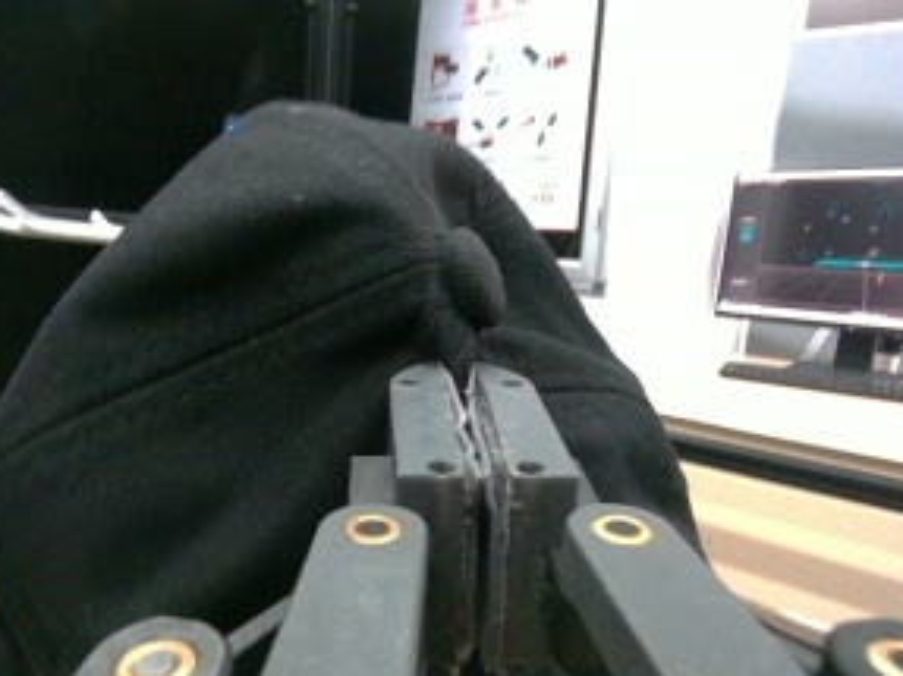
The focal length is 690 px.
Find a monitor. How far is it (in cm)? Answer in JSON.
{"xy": [895, 249], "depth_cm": 142.2}
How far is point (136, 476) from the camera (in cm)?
12.0
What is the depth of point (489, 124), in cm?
152.6
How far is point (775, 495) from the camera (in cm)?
131.1
